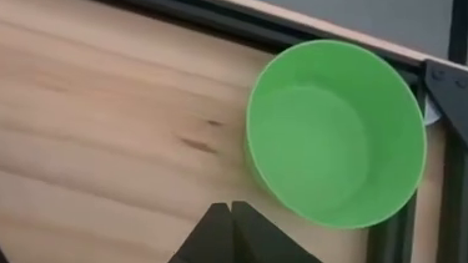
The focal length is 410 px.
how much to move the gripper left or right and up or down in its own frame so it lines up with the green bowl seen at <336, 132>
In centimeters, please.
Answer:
right: 9.3, down: 3.4
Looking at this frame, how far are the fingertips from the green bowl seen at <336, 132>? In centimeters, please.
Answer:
20.7
